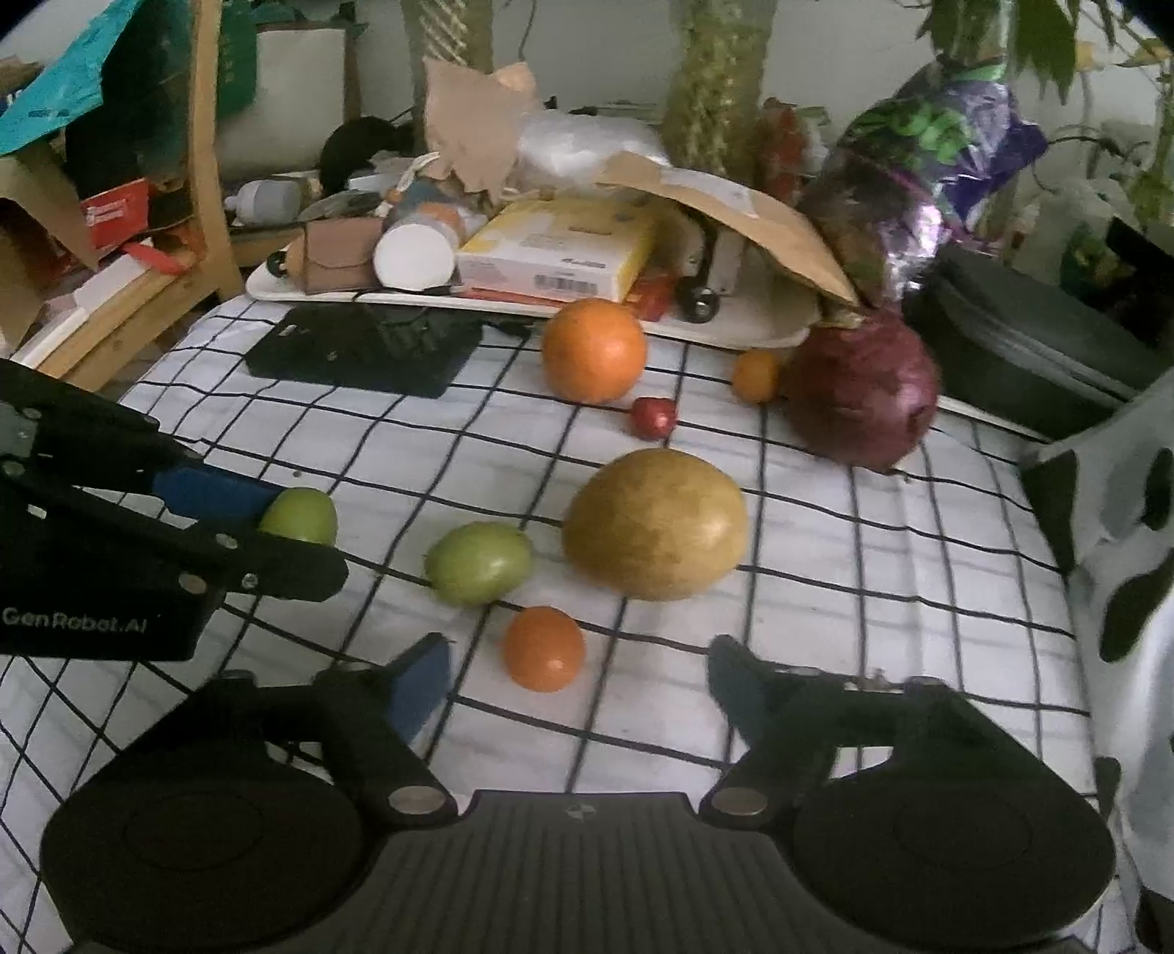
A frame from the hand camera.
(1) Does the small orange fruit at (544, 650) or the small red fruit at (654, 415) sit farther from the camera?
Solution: the small red fruit
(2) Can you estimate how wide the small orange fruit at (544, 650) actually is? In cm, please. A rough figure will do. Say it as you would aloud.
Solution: three centimetres
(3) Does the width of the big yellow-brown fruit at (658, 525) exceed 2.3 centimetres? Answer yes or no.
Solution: yes
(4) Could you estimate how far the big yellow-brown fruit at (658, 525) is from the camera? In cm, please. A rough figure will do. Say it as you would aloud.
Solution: seventeen centimetres
